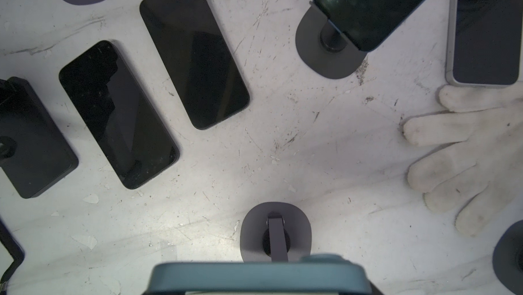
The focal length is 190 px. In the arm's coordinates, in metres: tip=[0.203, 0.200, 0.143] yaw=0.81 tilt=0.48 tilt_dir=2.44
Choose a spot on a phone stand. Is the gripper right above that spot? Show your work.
Phone stand: pixel (274, 233)
Where the gripper would land: (263, 210)
Offset right in the picture ≈ 0.012 m
Offset up in the picture ≈ -0.015 m
Picture right, in the arm's axes = (cos(yaw), sin(yaw)) = (cos(0.81), sin(0.81)) = (0.689, 0.724)
Picture up, in the arm's axes = (-sin(yaw), cos(yaw)) = (-0.724, 0.689)
Move = offset right · picture right + offset up · picture up = 0.012 · (0.689, 0.724) + (-0.015) · (-0.724, 0.689) = (0.019, -0.002) m
New position = tip + move = (0.203, 0.200) + (0.019, -0.002) = (0.222, 0.198) m
Distance to move = √(0.019² + (-0.002)²) = 0.019 m
Lined up (within 0.02 m)? 0.019 < 0.02, so yes
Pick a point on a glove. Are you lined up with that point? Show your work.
Glove: pixel (469, 155)
Where the gripper would land: (263, 210)
Offset right in the picture ≈ 0.235 m
Offset up in the picture ≈ 0.062 m
Picture right, in the arm's axes = (cos(yaw), sin(yaw)) = (cos(0.81), sin(0.81)) = (0.689, 0.724)
Picture up, in the arm's axes = (-sin(yaw), cos(yaw)) = (-0.724, 0.689)
Move = offset right · picture right + offset up · picture up = 0.235 · (0.689, 0.724) + 0.062 · (-0.724, 0.689) = (0.117, 0.213) m
New position = tip + move = (0.203, 0.200) + (0.117, 0.213) = (0.320, 0.413) m
Distance to move = √(0.117² + 0.213²) = 0.243 m
Lined up (within 0.02 m)? 0.243 ≥ 0.02, so no
